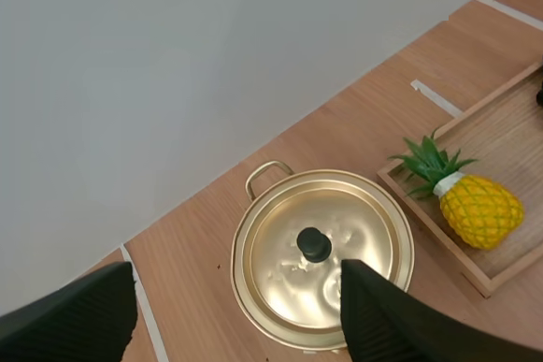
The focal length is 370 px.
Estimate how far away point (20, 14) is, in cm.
26.3
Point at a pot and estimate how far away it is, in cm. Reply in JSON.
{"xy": [321, 256], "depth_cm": 32.1}
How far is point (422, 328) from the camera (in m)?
0.07
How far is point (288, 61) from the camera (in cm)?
42.4
